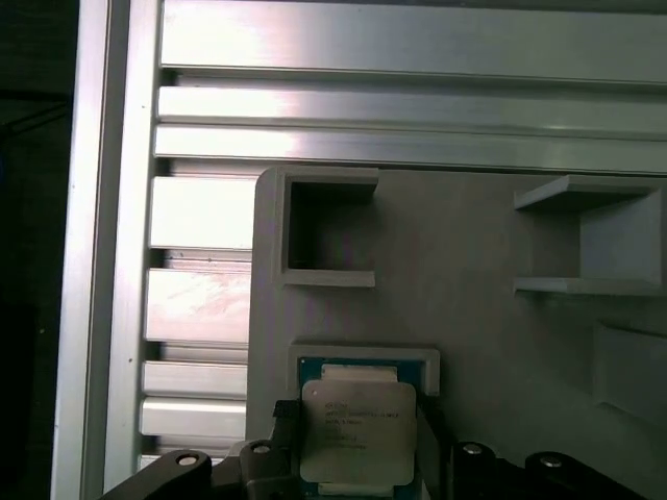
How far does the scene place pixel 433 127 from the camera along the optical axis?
18.0cm

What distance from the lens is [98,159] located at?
0.180 m

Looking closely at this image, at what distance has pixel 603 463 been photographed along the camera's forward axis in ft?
0.545

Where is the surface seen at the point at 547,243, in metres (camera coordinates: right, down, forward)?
(0.089, -0.005, 0.169)

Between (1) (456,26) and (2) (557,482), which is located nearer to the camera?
(2) (557,482)

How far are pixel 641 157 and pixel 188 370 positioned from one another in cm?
21.6

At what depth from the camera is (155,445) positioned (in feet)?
0.581

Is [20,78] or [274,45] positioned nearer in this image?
[274,45]

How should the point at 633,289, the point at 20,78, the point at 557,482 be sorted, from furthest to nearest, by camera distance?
the point at 20,78 → the point at 633,289 → the point at 557,482

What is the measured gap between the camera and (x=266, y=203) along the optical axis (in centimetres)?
17.2

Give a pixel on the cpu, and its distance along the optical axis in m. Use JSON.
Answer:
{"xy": [356, 429], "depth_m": 0.150}

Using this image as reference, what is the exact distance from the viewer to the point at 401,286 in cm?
16.9

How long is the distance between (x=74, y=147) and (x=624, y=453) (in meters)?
0.265

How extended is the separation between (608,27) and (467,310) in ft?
0.459

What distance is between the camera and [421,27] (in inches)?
7.10

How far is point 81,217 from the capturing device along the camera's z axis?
17.8cm

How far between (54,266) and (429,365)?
113.5 centimetres

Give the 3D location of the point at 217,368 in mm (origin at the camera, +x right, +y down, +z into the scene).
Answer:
(-49, 49, 176)
